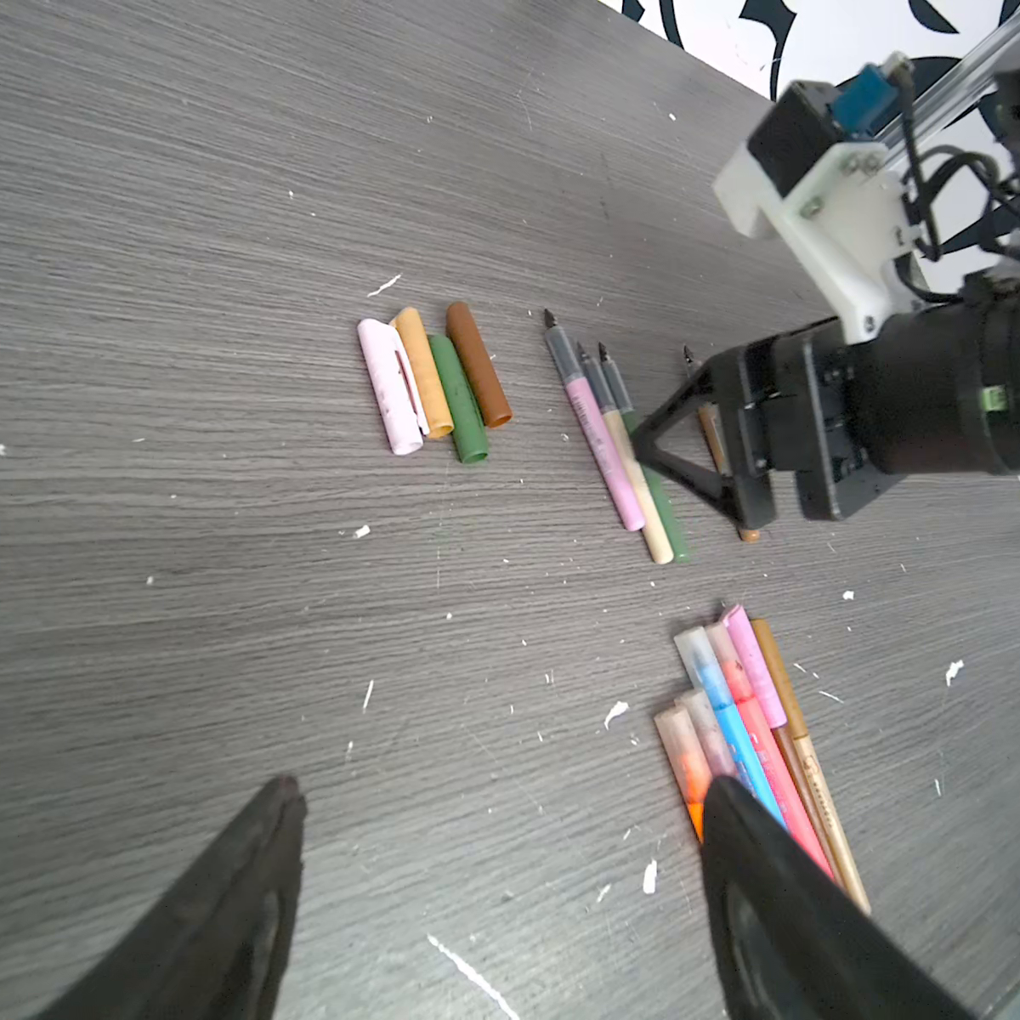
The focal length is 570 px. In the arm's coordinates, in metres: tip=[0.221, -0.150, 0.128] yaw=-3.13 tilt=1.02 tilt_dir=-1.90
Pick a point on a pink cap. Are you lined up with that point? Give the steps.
Pink cap: pixel (383, 345)
Going straight down, the gripper lands at: (320, 807)
Gap right in the image ~ 0.003 m
Gap up in the image ~ 0.168 m
Image right, in the arm's axes = (cos(yaw), sin(yaw)) = (cos(-3.13), sin(-3.13)) = (-1.000, -0.012)
Image up, in the arm's axes = (-sin(yaw), cos(yaw)) = (0.012, -1.000)
Move = gap right * image right + gap up * image up = 0.003 * (-1.000, -0.012) + 0.168 * (0.012, -1.000) = (-0.001, -0.168) m
Target = tip + move = (0.221, -0.150) + (-0.001, -0.168) = (0.220, -0.318) m
Length of the move = sqrt((-0.001)**2 + (-0.168)**2) = 0.168 m
Lined up (within 0.02 m)? 0.168 >= 0.02, so no
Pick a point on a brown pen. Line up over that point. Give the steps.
Brown pen: pixel (791, 734)
Going straight down, the gripper lands at: (320, 807)
Gap right in the image ~ 0.229 m
Gap up in the image ~ 0.025 m
Image right, in the arm's axes = (cos(yaw), sin(yaw)) = (cos(-3.13), sin(-3.13)) = (-1.000, -0.012)
Image up, in the arm's axes = (-sin(yaw), cos(yaw)) = (0.012, -1.000)
Move = gap right * image right + gap up * image up = 0.229 * (-1.000, -0.012) + 0.025 * (0.012, -1.000) = (-0.229, -0.028) m
Target = tip + move = (0.221, -0.150) + (-0.229, -0.028) = (-0.008, -0.178) m
Length of the move = sqrt((-0.229)**2 + (-0.028)**2) = 0.231 m
Lined up before moving (within 0.02 m)? 0.231 >= 0.02, so no
